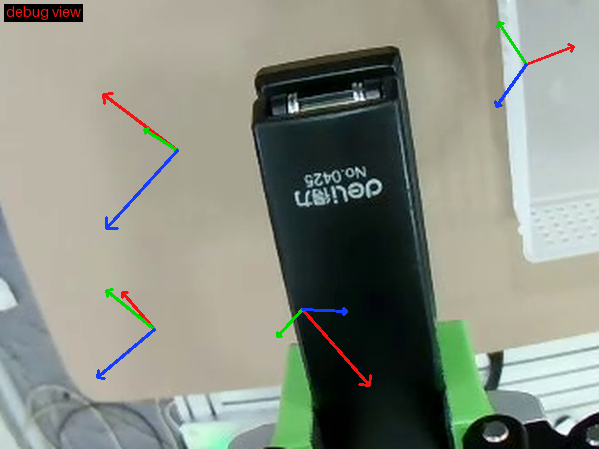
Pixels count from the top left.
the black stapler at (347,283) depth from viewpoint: 11.8 centimetres
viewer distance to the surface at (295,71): 12.6 centimetres
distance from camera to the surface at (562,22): 44.1 centimetres
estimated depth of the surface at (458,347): 13.3 centimetres
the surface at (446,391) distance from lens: 12.2 centimetres
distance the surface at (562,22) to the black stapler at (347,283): 40.9 centimetres
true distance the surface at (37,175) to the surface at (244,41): 21.3 centimetres
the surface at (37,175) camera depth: 51.9 centimetres
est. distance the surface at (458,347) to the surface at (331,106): 5.9 centimetres
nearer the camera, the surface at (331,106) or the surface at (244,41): the surface at (331,106)
